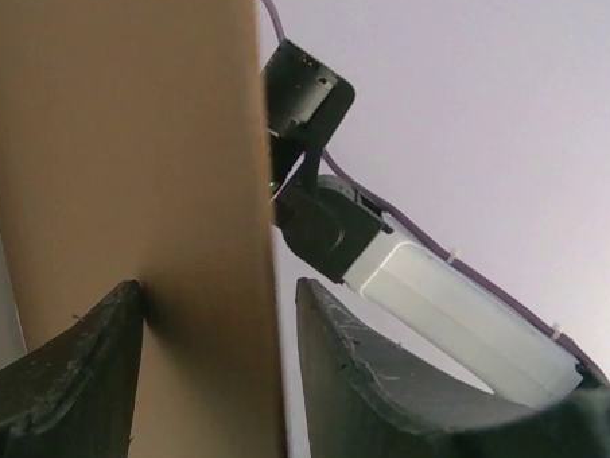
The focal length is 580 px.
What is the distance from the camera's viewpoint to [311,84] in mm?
413

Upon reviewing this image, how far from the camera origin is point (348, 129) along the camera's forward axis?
0.778 m

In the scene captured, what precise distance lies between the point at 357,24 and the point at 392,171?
0.642ft

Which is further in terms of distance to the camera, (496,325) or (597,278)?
(597,278)

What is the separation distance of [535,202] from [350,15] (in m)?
0.336

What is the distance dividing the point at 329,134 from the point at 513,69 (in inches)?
16.89

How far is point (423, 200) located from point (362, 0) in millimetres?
270

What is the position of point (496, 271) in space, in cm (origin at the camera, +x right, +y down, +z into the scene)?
(24.6, 5.5, 79.5)

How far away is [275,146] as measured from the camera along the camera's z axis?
0.424 m

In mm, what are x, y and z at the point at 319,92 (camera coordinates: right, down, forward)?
(9, -98, 416)

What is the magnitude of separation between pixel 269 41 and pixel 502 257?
1.371ft

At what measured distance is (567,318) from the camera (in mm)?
797

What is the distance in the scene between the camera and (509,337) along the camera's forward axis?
43.8cm

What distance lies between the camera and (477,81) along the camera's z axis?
760mm

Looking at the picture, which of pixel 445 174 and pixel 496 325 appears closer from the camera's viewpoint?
pixel 496 325

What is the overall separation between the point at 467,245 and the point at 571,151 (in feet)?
0.557

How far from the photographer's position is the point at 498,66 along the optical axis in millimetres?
755

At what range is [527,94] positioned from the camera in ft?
2.487

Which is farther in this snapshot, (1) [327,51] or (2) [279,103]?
(1) [327,51]

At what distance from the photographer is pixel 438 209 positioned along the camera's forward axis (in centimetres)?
78.8

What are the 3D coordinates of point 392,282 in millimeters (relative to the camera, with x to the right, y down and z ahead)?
(61, 38, 427)
